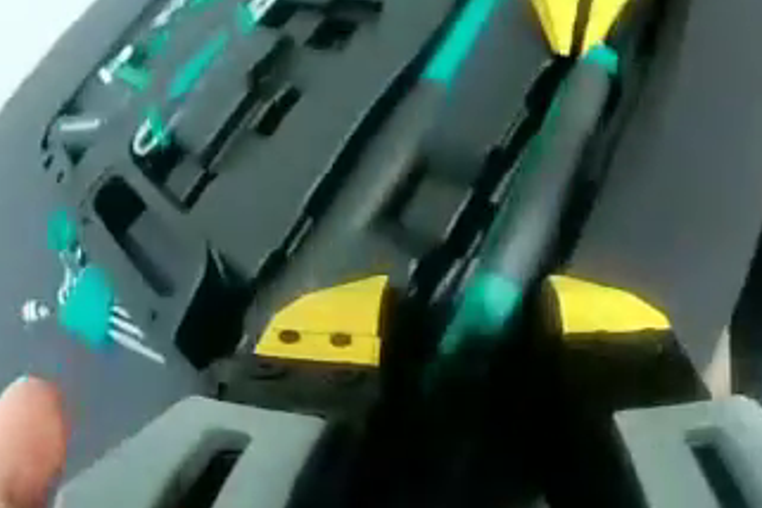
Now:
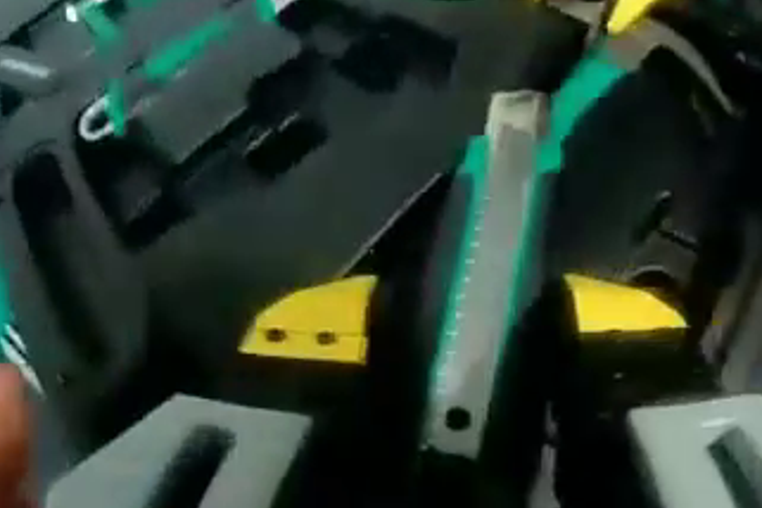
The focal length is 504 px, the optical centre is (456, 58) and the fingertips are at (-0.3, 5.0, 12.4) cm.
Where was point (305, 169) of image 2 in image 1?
[290, 119]
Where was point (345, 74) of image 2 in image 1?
[314, 47]
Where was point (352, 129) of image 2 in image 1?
[320, 81]
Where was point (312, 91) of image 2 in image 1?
[291, 64]
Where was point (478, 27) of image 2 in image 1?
out of view
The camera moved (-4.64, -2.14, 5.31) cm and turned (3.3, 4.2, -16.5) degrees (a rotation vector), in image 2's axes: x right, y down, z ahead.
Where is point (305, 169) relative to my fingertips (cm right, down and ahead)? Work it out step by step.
In image 1: (290, 119)
Lens distortion: too large to triangulate
Estimated depth: about 15.6 cm
Right of the camera: about -4.9 cm
Down from the camera: about 3.6 cm
Offset = (right, down, depth) - fingertips = (-4.9, 3.6, 15.6) - (-0.3, 5.0, 12.4) = (-4.6, -1.4, 3.2) cm
Is that point where the fingertips would close? no
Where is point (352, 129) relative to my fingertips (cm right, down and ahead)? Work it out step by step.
In image 1: (320, 81)
Lens distortion: small
Corrected for the turn = (320, 81) rotated by (-3.3, -4.2, 16.5) degrees = (274, 65)
Shift in x = 274 - 352 = -78 px
Pixels from centre = 274 - 456 = -182 px
Depth = (focal length * move right - pixels from centre * move ahead) / shift = (504 * (-4.64) - (-182) * 5.31) / (-78) = (-2338.56 - (-966.42)) / (-78) = -1372.14 / (-78) = 17.6 cm
Right of the camera = (x - centre x) * depth / focal length = (352 - 456) * 17.6 / 504 = -3.6 cm
Down from the camera = (y - centre y) * depth / focal length = (129 - 58) * 17.6 / 504 = 2.5 cm
Offset = (right, down, depth) - fingertips = (-3.6, 2.5, 17.6) - (-0.3, 5.0, 12.4) = (-3.3, -2.5, 5.2) cm
Is that point where the fingertips would close? no
